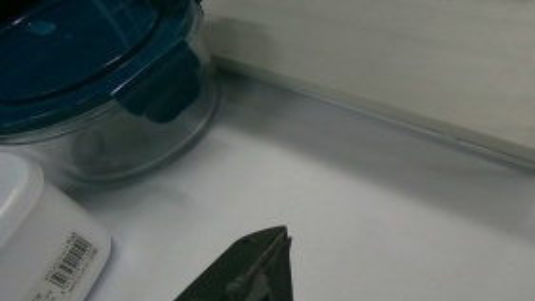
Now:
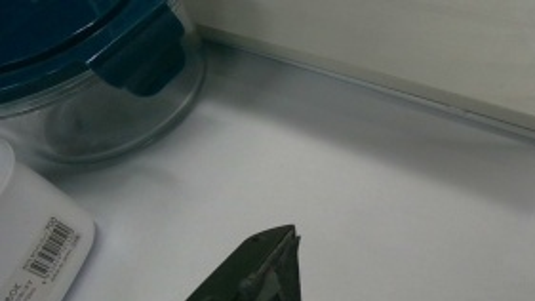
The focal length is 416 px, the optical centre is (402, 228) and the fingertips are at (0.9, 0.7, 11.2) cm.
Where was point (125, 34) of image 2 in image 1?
[147, 67]
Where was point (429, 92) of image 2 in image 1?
[424, 121]
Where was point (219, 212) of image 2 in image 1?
[226, 229]
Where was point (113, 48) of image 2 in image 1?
[135, 80]
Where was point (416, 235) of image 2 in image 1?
[408, 252]
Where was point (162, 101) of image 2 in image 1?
[178, 127]
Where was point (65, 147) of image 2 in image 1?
[89, 167]
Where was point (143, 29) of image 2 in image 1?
[163, 62]
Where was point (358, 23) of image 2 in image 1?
[362, 56]
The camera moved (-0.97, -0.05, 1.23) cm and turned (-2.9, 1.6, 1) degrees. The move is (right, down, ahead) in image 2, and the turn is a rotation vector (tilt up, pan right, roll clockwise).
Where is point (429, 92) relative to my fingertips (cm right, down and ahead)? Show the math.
Match in image 1: (424, 121)
Lens distortion: small
With the camera's turn undone = (424, 121) rotated by (2.9, -1.6, -1) degrees = (411, 98)
Parallax in x = 411 - 429 = -18 px
Pixels from centre = 411 - 402 = 9 px
Depth = (focal length · move right - pixels from centre · move ahead) / parallax = (416 · (-0.97) - 9 · 1.23) / (-18) = (-403.52 - 11.07) / (-18) = -414.59 / (-18) = 23.0 cm
Right of the camera = (x - centre x) · depth / focal length = (429 - 402) · 23.0 / 416 = 1.5 cm
Down from the camera = (y - centre y) · depth / focal length = (92 - 228) · 23.0 / 416 = -7.5 cm
From the fingertips = (right, down, depth) - fingertips = (1.5, -7.5, 23.0) - (0.9, 0.7, 11.2) = (0.6, -8.2, 11.8) cm
Between the fingers? no
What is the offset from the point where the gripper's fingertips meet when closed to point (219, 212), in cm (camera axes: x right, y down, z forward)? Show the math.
Match in image 1: (226, 229)
Lens distortion: small
With the camera's turn undone = (226, 229) rotated by (2.9, -1.6, -1) degrees = (212, 211)
Parallax in x = 212 - 219 = -7 px, too small to triangulate
Estimated depth ≈ 21.8 cm
Right of the camera = (x - centre x) · depth / focal length = (219 - 402) · 21.8 / 416 = -9.6 cm
Down from the camera = (y - centre y) · depth / focal length = (212 - 228) · 21.8 / 416 = -0.8 cm
From the fingertips = (right, down, depth) - fingertips = (-9.6, -0.8, 21.8) - (0.9, 0.7, 11.2) = (-10.5, -1.5, 10.6) cm
Between the fingers? no
